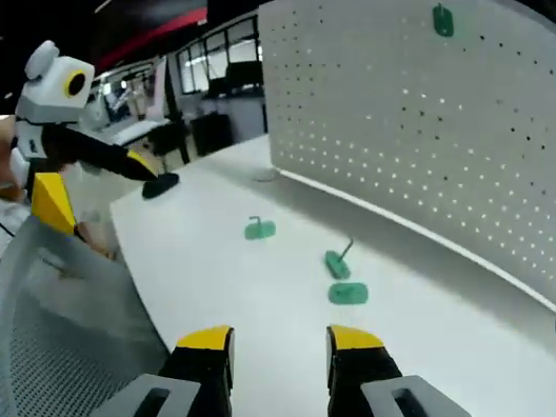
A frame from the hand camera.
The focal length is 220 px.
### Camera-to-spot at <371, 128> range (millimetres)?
roughly 296 millimeters

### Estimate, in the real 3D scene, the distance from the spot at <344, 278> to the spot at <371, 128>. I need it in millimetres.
roughly 215 millimeters

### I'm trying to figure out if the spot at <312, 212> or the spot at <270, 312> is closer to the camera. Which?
the spot at <270, 312>

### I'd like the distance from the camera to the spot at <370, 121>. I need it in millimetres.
roughly 291 millimeters

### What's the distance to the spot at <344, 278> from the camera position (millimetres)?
roughly 250 millimeters

